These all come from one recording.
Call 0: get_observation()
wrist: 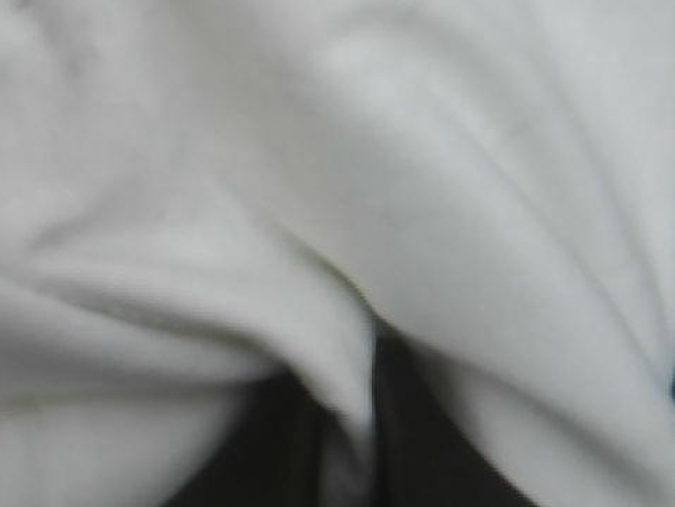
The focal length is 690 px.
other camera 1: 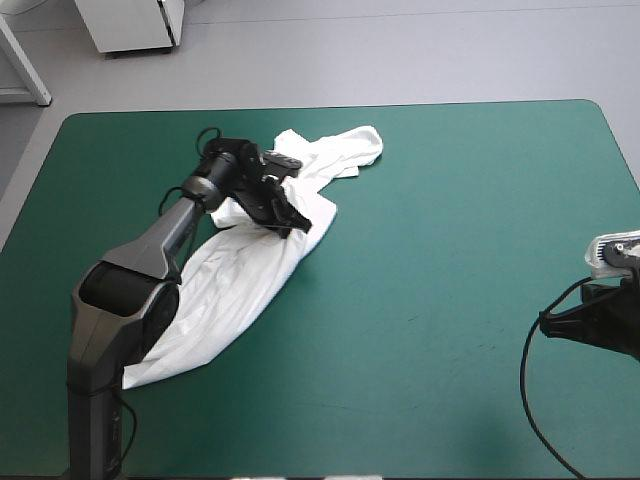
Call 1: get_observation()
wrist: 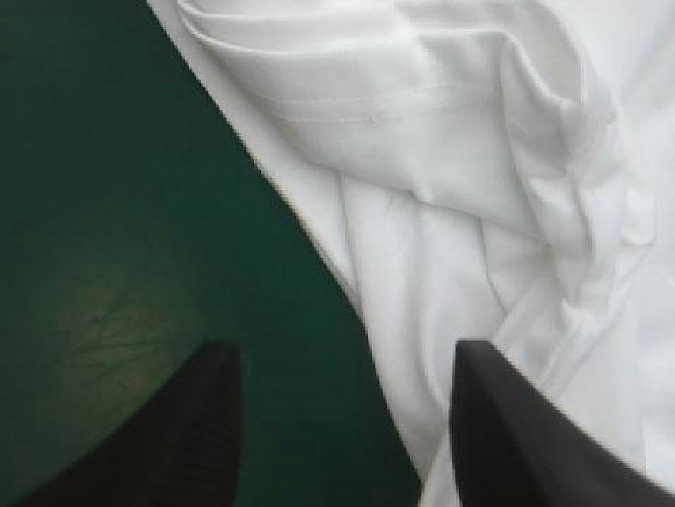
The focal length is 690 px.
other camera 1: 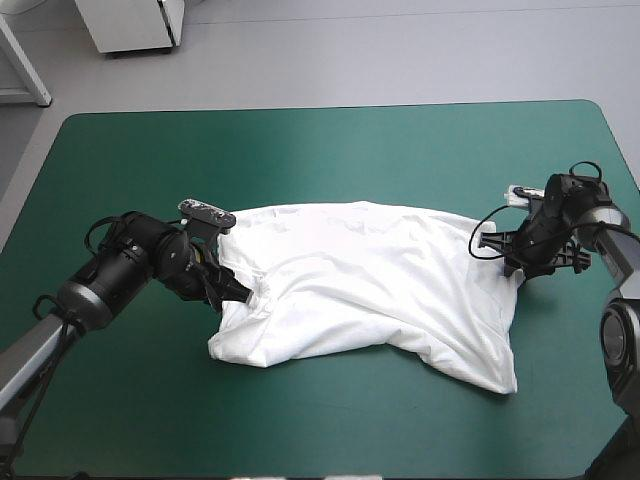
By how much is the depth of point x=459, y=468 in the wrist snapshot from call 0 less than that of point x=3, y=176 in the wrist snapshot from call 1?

5.4 inches

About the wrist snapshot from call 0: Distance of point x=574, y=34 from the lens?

4.6 inches

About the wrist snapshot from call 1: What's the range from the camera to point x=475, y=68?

7.1 inches

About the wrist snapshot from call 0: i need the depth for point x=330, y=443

4.1 inches

